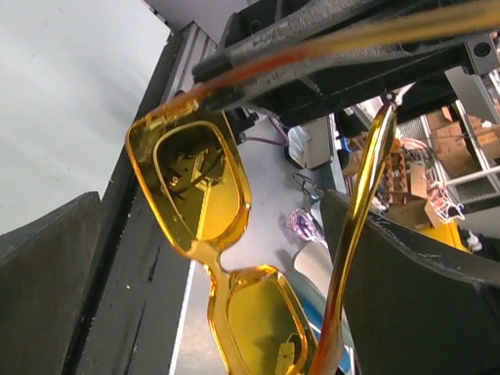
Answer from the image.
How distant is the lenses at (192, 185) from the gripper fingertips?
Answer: About 0.8 cm.
